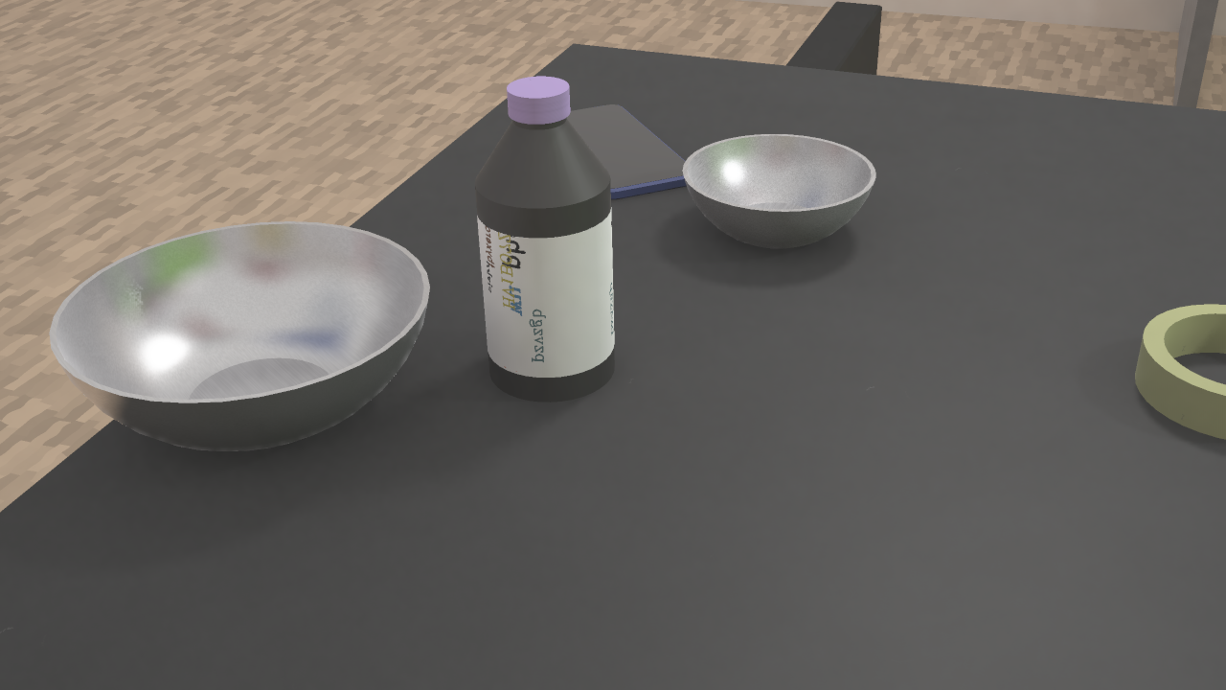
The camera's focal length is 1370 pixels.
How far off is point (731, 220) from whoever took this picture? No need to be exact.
about 0.82 meters
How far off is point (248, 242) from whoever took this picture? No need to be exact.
about 0.76 meters
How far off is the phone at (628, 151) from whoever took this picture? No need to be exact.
about 0.97 meters
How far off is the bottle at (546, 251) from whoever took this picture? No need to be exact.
about 0.66 meters
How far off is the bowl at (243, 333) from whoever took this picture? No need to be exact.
about 0.75 meters
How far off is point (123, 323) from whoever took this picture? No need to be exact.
about 0.72 meters
